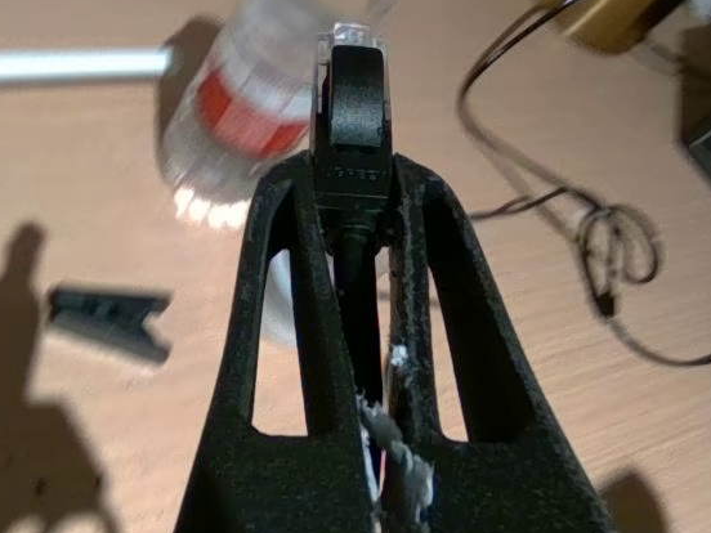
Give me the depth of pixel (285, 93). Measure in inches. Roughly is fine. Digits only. 15
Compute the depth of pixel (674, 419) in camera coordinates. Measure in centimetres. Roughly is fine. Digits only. 57
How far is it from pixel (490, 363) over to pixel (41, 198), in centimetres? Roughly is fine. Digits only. 38
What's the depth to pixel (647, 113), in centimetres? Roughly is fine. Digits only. 71
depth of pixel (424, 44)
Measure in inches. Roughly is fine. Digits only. 25
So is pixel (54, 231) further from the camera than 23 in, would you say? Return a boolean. false
